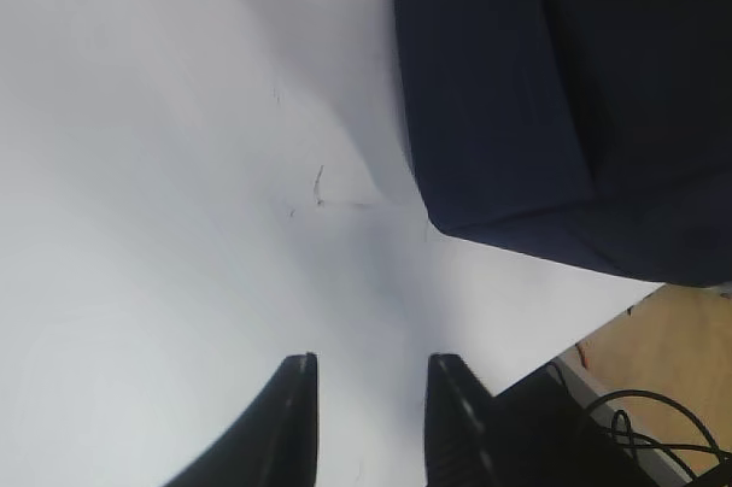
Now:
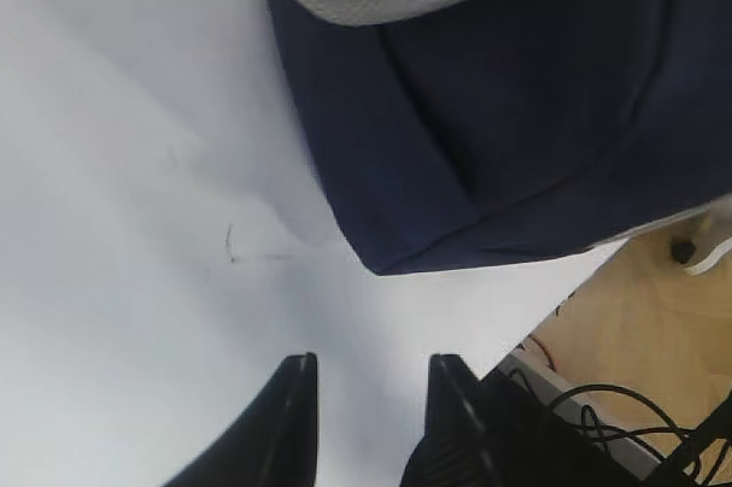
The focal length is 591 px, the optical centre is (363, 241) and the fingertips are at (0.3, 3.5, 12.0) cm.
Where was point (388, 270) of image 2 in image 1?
[456, 231]
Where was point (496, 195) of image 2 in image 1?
[620, 179]
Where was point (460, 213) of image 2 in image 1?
[572, 189]
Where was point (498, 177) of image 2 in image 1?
[627, 160]
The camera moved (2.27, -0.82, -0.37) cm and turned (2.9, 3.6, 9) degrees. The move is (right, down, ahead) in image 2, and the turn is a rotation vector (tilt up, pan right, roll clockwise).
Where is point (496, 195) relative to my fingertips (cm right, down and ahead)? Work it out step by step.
Match in image 1: (620, 179)
Lens distortion: small
Corrected for the turn = (620, 179) rotated by (-2.9, -3.6, -9) degrees = (566, 175)
Disparity in x = 566 - 496 = 70 px
Pixels from centre = 566 - 363 = 203 px
Depth = (focal length × move right - pixels from centre × move ahead) / disparity = (591 × 2.27 - 203 × (-0.37)) / 70 = (1341.57 - (-75.11)) / 70 = 1416.68 / 70 = 20.2 cm
Right of the camera = (x - centre x) × depth / focal length = (496 - 363) × 20.2 / 591 = 4.5 cm
Down from the camera = (y - centre y) × depth / focal length = (195 - 241) × 20.2 / 591 = -1.6 cm
Offset = (right, down, depth) - fingertips = (4.5, -1.6, 20.2) - (0.3, 3.5, 12.0) = (4.2, -5.1, 8.2) cm
Between the fingers? no
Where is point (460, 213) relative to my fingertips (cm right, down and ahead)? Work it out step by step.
Match in image 1: (572, 189)
Lens distortion: small
Corrected for the turn = (572, 189) rotated by (-2.9, -3.6, -9) degrees = (522, 191)
Disparity in x = 522 - 460 = 62 px
Pixels from centre = 522 - 363 = 159 px
Depth = (focal length × move right - pixels from centre × move ahead) / disparity = (591 × 2.27 - 159 × (-0.37)) / 62 = (1341.57 - (-58.83)) / 62 = 1400.4 / 62 = 22.6 cm
Right of the camera = (x - centre x) × depth / focal length = (460 - 363) × 22.6 / 591 = 3.7 cm
Down from the camera = (y - centre y) × depth / focal length = (213 - 241) × 22.6 / 591 = -1.1 cm
Offset = (right, down, depth) - fingertips = (3.7, -1.1, 22.6) - (0.3, 3.5, 12.0) = (3.4, -4.6, 10.6) cm
Between the fingers? no
